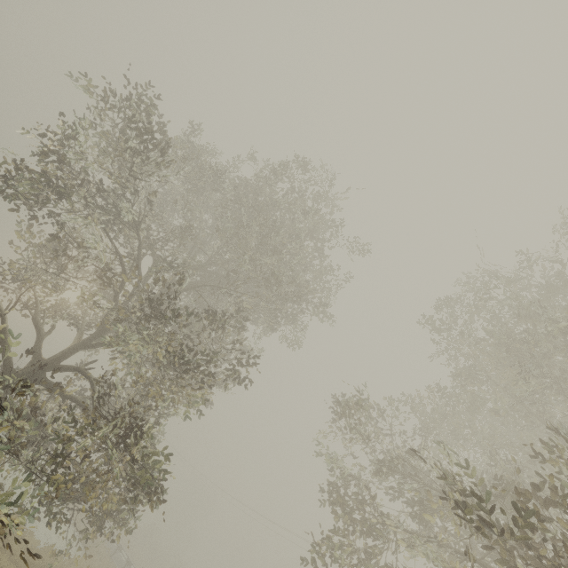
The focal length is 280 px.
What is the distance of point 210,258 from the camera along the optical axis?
13.3 meters

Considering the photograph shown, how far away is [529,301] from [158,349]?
34.7ft

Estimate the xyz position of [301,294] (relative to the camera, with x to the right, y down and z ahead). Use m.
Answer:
(0.74, 0.44, 12.14)

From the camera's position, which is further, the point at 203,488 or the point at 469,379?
the point at 203,488

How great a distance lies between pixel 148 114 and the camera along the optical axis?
810 cm

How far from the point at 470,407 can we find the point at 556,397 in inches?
127

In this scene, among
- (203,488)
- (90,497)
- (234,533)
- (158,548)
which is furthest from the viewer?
(234,533)

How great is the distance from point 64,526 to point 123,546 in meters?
16.8

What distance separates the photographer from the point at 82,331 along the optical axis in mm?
10656

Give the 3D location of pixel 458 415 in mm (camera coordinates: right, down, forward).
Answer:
(7709, 5826, 12555)

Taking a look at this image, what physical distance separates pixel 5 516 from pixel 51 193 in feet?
25.2

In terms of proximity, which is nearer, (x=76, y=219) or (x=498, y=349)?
(x=76, y=219)

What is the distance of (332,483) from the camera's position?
31.0 ft

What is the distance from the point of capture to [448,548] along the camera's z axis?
7.26 m

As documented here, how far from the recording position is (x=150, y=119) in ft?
27.3

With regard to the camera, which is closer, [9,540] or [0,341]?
[0,341]

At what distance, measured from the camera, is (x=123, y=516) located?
31.3 feet

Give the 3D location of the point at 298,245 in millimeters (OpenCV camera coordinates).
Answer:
(578, -1523, 11203)

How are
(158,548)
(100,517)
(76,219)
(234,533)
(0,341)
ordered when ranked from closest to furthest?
(76,219), (0,341), (100,517), (158,548), (234,533)

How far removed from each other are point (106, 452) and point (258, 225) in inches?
335

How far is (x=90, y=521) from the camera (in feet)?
31.0
